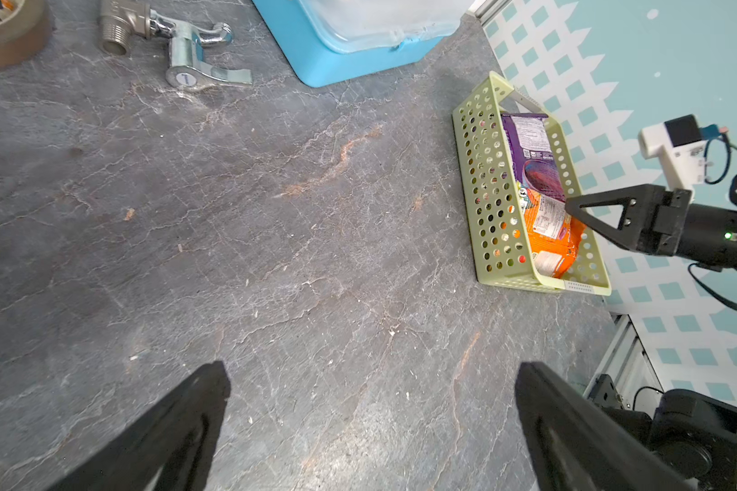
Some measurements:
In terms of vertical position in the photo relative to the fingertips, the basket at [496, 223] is further up.
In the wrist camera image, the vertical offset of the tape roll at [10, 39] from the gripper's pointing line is 0.092m up.
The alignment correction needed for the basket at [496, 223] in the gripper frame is 0.167m right and 0.102m down.
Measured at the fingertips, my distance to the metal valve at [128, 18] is 0.304m.
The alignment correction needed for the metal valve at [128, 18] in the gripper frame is 0.187m left and 0.107m up.
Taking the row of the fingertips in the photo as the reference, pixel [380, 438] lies below it.
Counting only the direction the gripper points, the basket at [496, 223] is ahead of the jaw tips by 0.278m.
